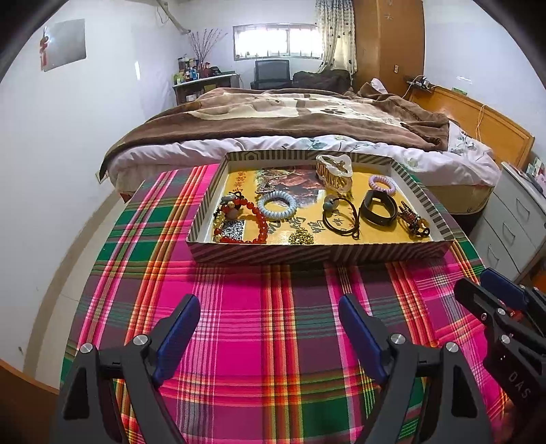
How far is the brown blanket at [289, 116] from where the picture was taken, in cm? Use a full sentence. The depth of the brown blanket at [289, 116] is 82.2 cm.
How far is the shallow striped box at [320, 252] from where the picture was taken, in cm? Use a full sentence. The depth of the shallow striped box at [320, 252] is 20.4 cm.
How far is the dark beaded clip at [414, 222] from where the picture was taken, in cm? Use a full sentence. The depth of the dark beaded clip at [414, 222] is 23.8 cm.
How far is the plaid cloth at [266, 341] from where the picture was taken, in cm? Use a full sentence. The depth of the plaid cloth at [266, 341] is 16.6 cm.
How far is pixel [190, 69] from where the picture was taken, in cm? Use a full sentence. The depth of pixel [190, 69] is 174.4 cm.
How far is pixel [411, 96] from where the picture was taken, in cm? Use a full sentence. The depth of pixel [411, 96] is 136.8 cm.
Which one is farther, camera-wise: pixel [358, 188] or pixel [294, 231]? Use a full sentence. Between pixel [294, 231] and pixel [358, 188], the one that lies farther from the camera is pixel [358, 188].
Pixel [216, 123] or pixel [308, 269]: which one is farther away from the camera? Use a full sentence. Of pixel [216, 123] and pixel [308, 269], the one farther from the camera is pixel [216, 123].
